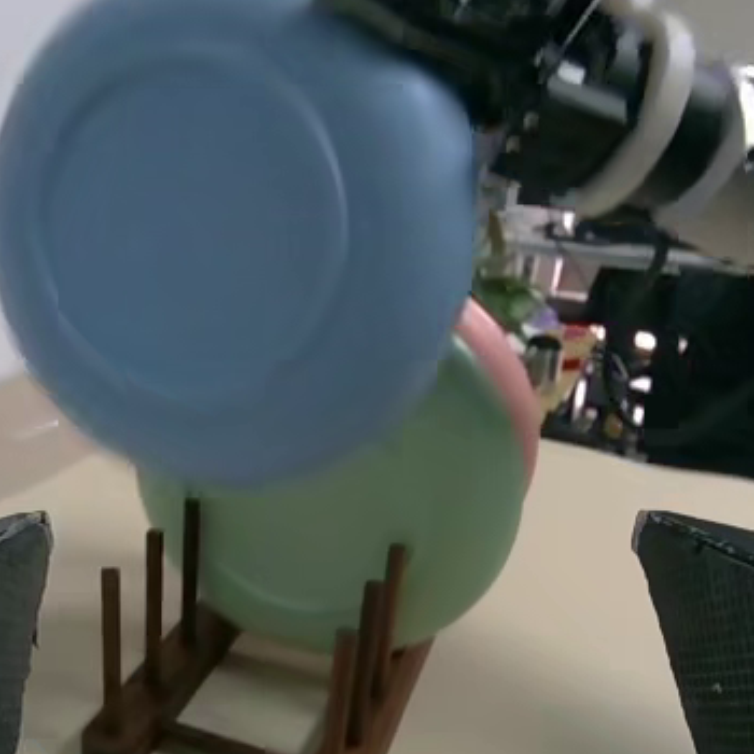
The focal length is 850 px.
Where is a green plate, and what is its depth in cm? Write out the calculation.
Position in the image: (291, 550)
Edge pixels: (202, 589), (522, 456)
Apparent size = √((522 - 202)² + (589 - 456)²) = 347 px
Physical size ≈ 17.2 cm
Depth = focal length × physical size / apparent size = 850 × 17.2 / 347 = 42.1 cm
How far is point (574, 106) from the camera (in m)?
0.251
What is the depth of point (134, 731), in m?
0.363
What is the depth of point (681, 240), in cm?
29.2
